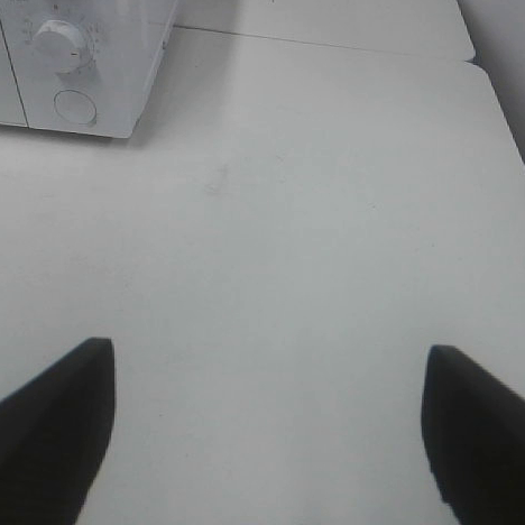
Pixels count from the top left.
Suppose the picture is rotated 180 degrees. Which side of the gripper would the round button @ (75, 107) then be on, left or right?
Right.
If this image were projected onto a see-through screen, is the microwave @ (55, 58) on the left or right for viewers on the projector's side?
Left.
